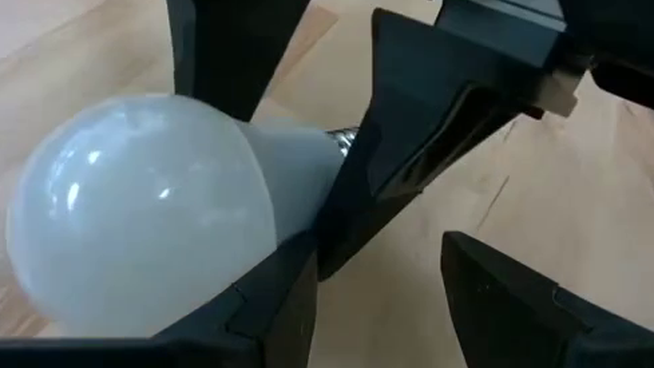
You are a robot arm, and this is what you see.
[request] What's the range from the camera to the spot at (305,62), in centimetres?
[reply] roughly 19 cm
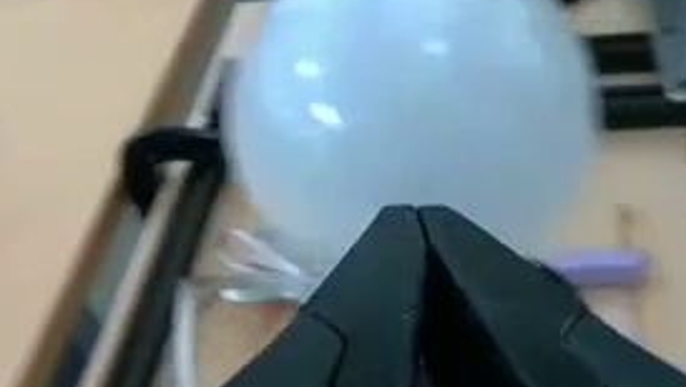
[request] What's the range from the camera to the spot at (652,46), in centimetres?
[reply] roughly 51 cm
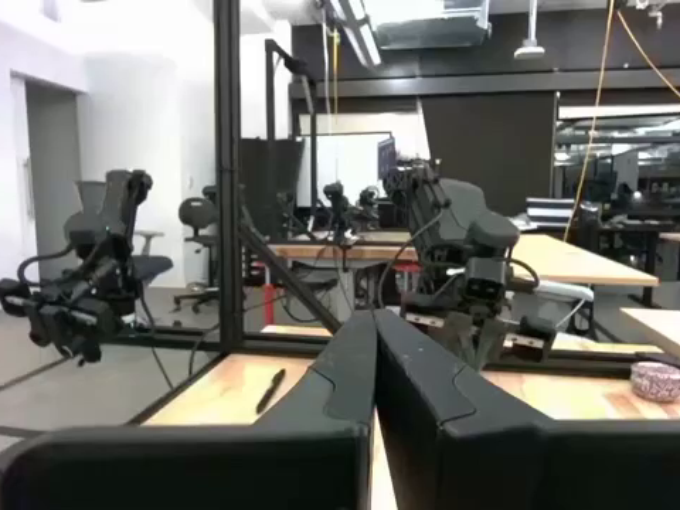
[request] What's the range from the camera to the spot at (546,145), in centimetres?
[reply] roughly 424 cm
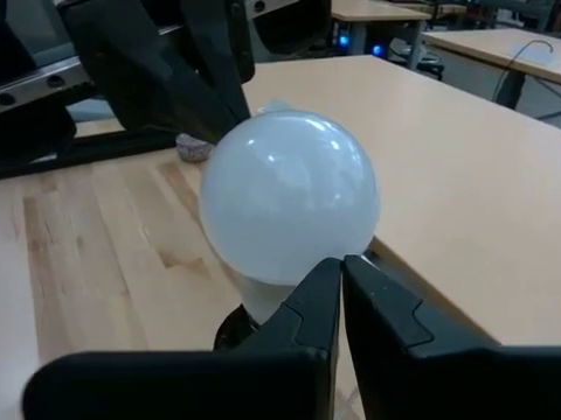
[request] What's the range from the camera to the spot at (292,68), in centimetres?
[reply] roughly 119 cm
